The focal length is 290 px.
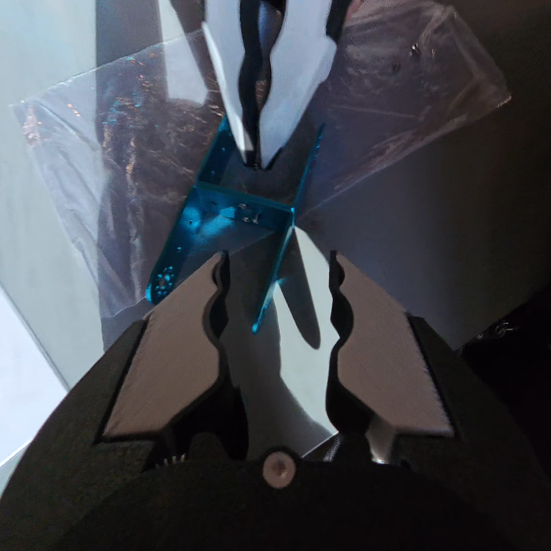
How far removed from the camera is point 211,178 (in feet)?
0.560

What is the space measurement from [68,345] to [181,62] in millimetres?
207

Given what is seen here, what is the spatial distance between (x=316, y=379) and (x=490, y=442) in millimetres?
94

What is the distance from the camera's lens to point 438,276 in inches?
6.39

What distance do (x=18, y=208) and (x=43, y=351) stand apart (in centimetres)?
9.2

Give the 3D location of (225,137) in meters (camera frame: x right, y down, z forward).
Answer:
(-0.029, -0.080, 0.174)

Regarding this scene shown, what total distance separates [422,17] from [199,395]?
1.025 feet

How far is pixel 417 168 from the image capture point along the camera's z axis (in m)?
0.186

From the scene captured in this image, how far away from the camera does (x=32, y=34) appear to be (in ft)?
0.757

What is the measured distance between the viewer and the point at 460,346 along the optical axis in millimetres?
150

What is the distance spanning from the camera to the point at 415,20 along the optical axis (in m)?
0.229

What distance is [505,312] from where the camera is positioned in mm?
155

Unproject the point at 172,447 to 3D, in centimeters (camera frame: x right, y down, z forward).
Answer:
(-2.2, 3.8, 6.4)

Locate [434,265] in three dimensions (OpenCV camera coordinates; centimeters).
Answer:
(9.2, -0.5, 16.5)

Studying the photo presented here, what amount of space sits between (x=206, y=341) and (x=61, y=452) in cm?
3.8

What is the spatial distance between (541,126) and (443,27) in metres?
0.109

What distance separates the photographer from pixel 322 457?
0.138 m

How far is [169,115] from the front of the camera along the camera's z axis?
0.667 feet
